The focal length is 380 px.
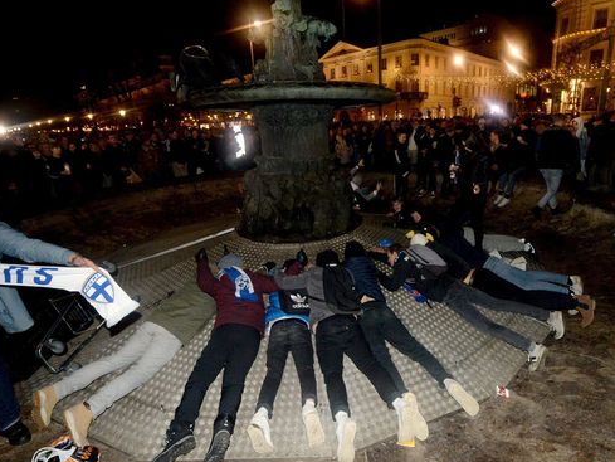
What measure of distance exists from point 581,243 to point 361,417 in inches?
247

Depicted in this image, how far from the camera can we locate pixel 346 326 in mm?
4013

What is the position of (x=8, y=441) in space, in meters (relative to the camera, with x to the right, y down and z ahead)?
(-2.76, 1.94, 3.89)

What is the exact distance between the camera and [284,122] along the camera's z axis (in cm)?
565

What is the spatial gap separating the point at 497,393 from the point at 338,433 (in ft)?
5.71

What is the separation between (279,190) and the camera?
224 inches

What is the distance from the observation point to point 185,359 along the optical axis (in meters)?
4.28

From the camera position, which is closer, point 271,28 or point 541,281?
point 541,281

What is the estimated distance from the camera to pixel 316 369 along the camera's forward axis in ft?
13.5

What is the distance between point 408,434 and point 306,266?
2264 millimetres

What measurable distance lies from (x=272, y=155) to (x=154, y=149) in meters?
9.25

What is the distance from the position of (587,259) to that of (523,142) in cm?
424

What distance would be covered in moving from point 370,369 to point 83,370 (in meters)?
2.85

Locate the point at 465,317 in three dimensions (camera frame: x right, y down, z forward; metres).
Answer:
(1.85, 1.00, 4.29)

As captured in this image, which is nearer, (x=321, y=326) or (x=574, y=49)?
(x=321, y=326)

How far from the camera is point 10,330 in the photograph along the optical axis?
13.1 feet

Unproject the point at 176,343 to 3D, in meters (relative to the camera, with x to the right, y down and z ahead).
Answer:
(-1.36, 1.17, 4.21)

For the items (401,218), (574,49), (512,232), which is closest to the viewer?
(401,218)

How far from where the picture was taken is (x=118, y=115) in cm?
7260

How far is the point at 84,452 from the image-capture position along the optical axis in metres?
3.57

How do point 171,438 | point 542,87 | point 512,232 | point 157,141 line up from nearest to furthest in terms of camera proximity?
point 171,438, point 512,232, point 157,141, point 542,87

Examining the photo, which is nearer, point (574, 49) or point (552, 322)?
point (552, 322)

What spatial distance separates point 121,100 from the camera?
81022 mm
